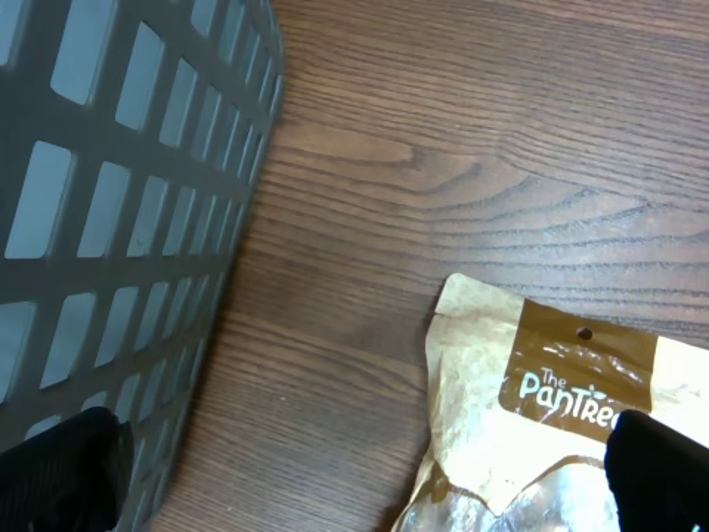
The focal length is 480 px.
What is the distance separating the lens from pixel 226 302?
0.295 m

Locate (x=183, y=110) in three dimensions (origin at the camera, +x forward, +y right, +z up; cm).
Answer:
(16.4, -5.9, 5.3)

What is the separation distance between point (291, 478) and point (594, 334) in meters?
0.193

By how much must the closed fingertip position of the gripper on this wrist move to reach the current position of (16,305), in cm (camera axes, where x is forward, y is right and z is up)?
(1.8, -7.9, 2.5)

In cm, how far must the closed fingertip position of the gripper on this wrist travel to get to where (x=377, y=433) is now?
19.8

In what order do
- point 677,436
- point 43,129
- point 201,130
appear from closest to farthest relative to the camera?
point 677,436
point 43,129
point 201,130

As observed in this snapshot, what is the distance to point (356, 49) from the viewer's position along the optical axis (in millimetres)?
282

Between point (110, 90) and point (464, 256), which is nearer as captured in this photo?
point (110, 90)

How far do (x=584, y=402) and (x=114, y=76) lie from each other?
237mm

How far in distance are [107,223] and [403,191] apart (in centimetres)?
17.5

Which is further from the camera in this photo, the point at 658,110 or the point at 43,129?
the point at 658,110

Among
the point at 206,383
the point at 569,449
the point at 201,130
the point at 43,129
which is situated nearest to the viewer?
the point at 43,129

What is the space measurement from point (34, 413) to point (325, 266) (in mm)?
175

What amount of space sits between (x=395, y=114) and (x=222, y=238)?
122 mm

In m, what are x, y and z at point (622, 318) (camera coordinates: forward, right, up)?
(0.262, 0.147, -0.029)

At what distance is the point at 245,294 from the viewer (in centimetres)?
29.3

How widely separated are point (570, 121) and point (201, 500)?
0.315 metres

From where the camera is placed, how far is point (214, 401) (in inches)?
11.69

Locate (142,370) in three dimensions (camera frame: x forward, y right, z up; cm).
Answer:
(20.0, -8.9, -4.4)

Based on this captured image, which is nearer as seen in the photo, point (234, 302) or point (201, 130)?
point (201, 130)

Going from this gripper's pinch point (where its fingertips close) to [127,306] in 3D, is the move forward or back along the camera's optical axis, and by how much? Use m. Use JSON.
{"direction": "forward", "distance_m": 0.074}

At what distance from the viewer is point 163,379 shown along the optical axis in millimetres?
229

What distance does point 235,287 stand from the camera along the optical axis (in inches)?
11.58

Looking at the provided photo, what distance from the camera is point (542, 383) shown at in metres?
0.240

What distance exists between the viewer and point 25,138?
100 millimetres

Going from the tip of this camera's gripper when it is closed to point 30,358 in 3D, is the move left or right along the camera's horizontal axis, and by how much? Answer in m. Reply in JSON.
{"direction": "left", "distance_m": 0.083}

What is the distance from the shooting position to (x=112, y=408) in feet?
0.598
